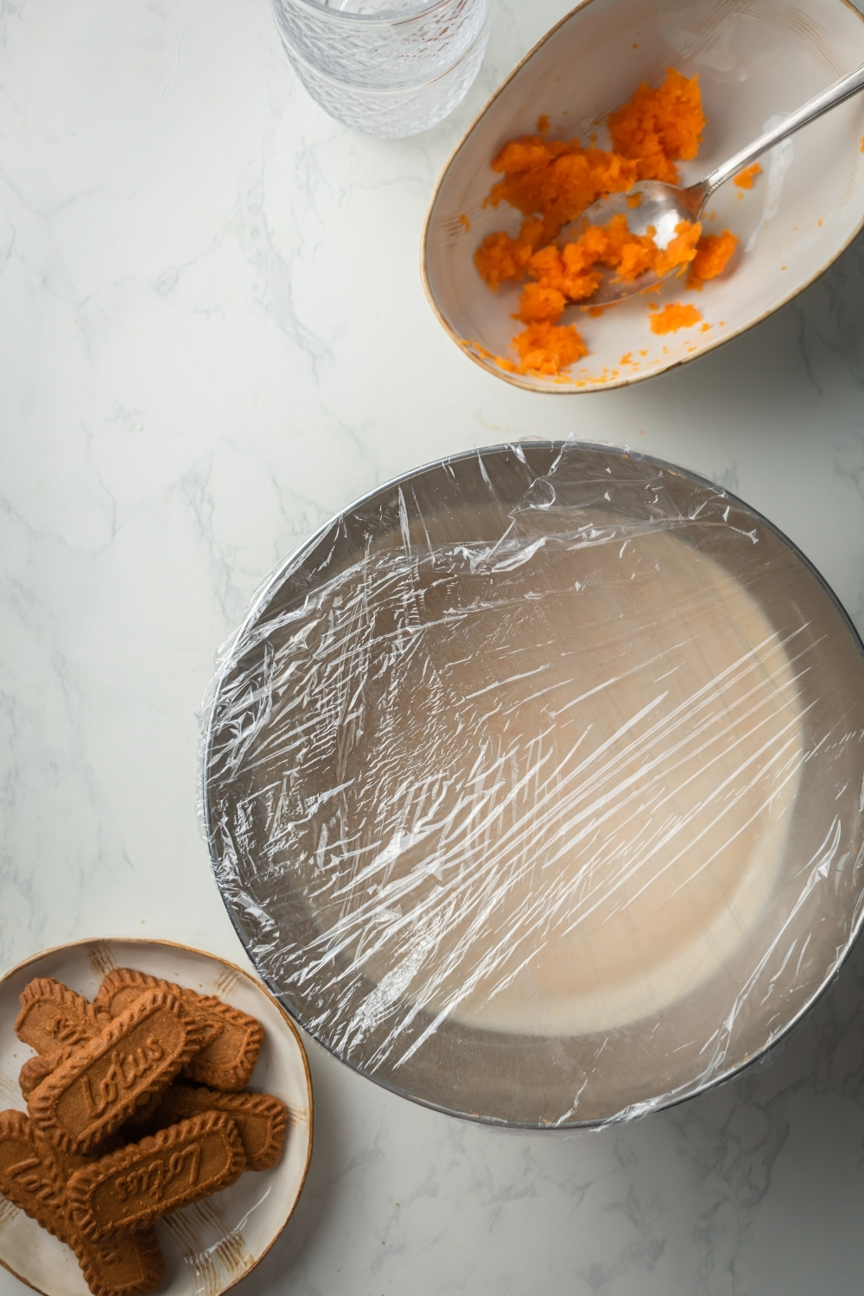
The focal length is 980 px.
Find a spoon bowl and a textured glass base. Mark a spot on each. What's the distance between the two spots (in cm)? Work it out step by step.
Spoon bowl: pixel (641, 219), depth ≈ 30.6 cm
Textured glass base: pixel (397, 100), depth ≈ 30.9 cm
Difference across the image ≈ 8.6 cm
Depth difference = 30.9 - 30.6 = 0.3 cm
Total distance = sqrt(difference across the image^2 + depth difference^2) = sqrt(8.6^2 + 0.3^2) = 8.6 cm
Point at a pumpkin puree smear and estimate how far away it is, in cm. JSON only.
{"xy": [599, 246], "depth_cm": 30.6}
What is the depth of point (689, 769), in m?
0.271
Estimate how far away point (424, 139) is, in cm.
33.0
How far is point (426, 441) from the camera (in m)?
0.331
